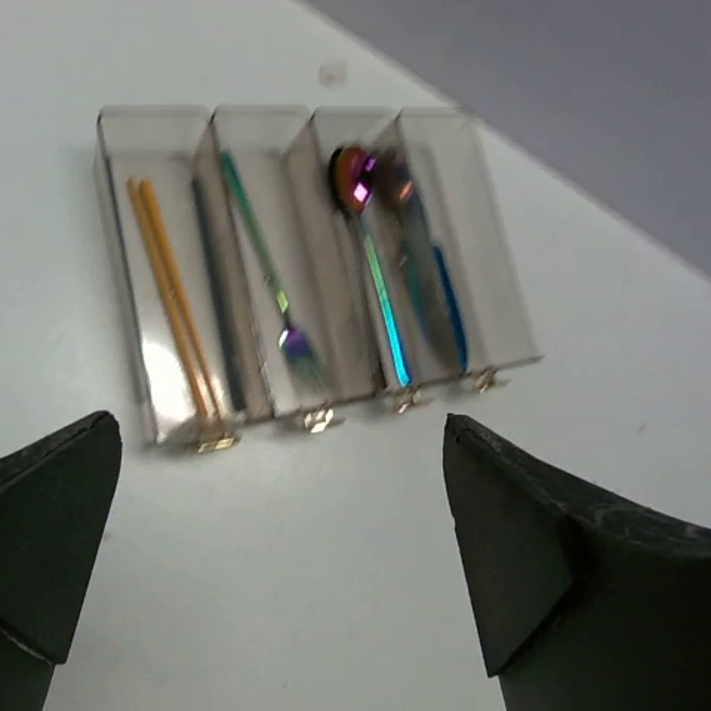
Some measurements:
Determine the axial distance between the fingertips and the slim iridescent utensil located at (305, 366). (Unit: cm) Tell me briefly.
21.1 cm more.
